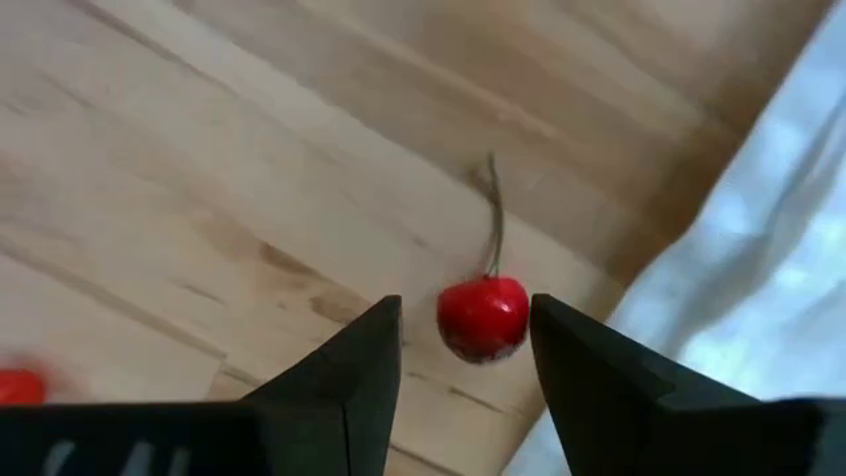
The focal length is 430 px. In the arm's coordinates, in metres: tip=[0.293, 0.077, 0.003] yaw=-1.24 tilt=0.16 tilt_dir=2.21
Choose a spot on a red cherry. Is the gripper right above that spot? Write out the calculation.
Red cherry: pixel (483, 317)
Spot straight below the gripper: (472, 312)
Offset right in the image ≈ 0.003 m
Offset up in the image ≈ 0.001 m
Image right, in the arm's axes = (cos(yaw), sin(yaw)) = (cos(-1.24), sin(-1.24)) = (0.325, -0.946)
Image up, in the arm's axes = (-sin(yaw), cos(yaw)) = (0.946, 0.325)
Move = offset right · image right + offset up · image up = 0.003 · (0.325, -0.946) + 0.001 · (0.946, 0.325) = (0.002, -0.003) m
Goal = tip + move = (0.293, 0.077) + (0.002, -0.003) = (0.295, 0.074) m
Distance to move = √(0.002² + (-0.003)²) = 0.004 m
Lined up (within 0.02 m)? 0.004 < 0.02, so yes
